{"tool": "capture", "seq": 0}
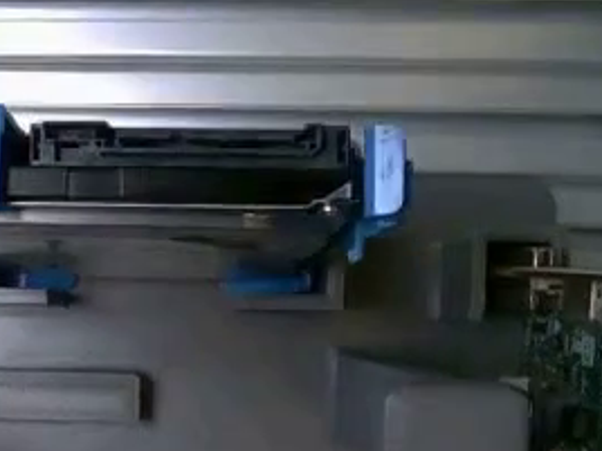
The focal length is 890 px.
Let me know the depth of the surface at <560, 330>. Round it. 27cm
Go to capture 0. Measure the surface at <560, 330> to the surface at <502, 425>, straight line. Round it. 10cm
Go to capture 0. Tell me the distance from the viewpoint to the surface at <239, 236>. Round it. 19cm
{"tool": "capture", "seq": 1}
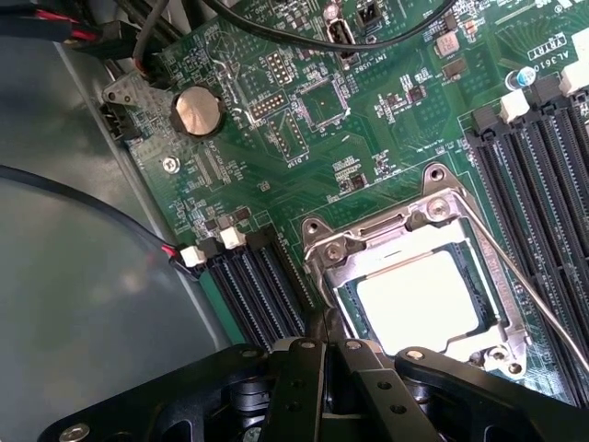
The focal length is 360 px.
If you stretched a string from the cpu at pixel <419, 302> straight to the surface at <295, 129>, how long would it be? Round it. 9cm
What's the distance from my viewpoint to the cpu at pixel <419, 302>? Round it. 15cm
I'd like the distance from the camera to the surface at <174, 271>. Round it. 17cm
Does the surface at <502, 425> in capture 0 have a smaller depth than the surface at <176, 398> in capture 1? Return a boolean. false
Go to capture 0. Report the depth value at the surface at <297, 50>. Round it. 33cm
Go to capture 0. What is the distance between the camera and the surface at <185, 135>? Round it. 17cm
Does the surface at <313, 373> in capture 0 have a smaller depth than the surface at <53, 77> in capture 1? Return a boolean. false
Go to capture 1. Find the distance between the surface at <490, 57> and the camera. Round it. 14cm
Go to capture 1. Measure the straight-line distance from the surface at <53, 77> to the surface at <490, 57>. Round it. 17cm
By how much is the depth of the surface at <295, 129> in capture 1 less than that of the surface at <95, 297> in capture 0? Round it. 15cm
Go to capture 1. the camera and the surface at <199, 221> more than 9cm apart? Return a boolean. true
